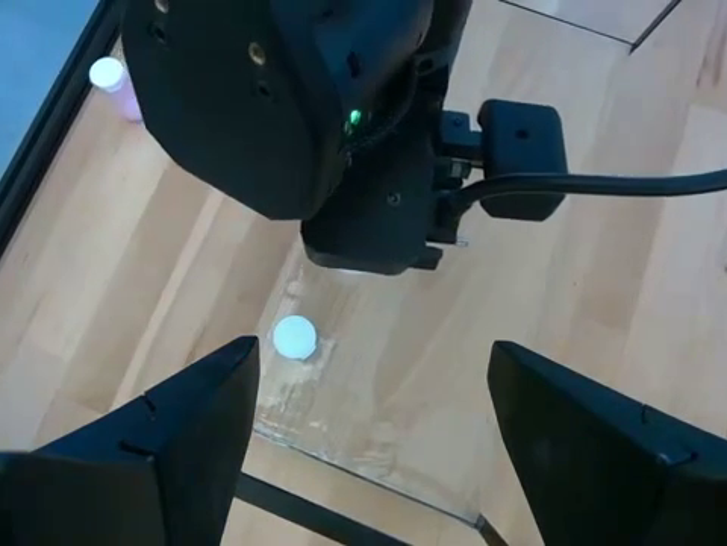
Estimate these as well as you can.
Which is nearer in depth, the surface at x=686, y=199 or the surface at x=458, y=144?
surface at x=458, y=144
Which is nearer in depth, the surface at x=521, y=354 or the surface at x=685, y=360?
surface at x=521, y=354
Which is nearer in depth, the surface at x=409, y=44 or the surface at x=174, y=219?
surface at x=409, y=44
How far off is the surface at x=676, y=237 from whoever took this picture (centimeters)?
44.1
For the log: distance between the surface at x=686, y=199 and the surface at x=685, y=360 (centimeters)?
14.1
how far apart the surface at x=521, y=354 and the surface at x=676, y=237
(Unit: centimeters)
42.4
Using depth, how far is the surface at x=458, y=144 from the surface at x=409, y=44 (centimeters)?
8.9
